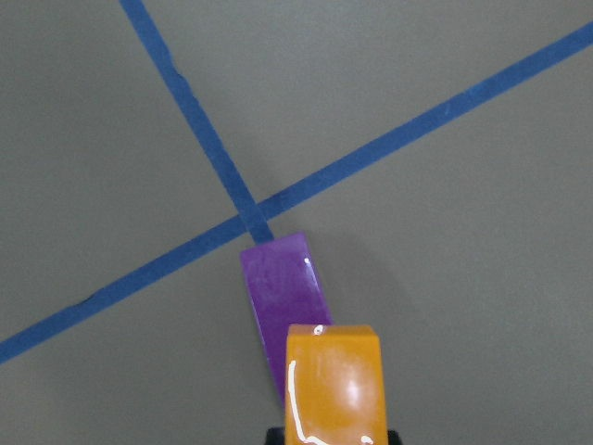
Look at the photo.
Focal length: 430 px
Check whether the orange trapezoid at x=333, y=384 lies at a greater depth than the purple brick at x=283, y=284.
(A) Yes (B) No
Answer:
(B) No
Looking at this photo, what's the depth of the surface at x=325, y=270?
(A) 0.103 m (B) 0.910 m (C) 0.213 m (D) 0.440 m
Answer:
(C) 0.213 m
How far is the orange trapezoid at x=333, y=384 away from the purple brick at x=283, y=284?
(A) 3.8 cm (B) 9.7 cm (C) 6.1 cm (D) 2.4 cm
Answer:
(C) 6.1 cm
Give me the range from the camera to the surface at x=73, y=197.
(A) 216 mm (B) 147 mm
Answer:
(A) 216 mm
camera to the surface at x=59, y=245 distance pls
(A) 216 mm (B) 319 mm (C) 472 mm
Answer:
(A) 216 mm
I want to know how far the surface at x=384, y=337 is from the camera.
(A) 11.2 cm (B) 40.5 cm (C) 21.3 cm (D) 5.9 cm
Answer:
(C) 21.3 cm
